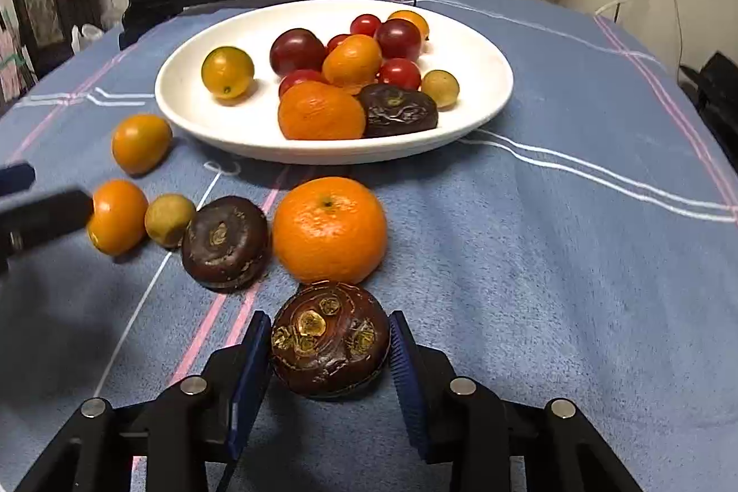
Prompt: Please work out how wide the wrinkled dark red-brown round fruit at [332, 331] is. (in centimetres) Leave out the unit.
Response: 3.8

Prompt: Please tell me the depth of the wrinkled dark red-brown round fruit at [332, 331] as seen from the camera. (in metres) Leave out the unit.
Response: 0.105

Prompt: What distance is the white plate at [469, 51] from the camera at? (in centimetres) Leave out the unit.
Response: 23.6

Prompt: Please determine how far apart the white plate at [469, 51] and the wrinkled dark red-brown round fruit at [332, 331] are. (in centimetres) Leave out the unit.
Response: 24.7

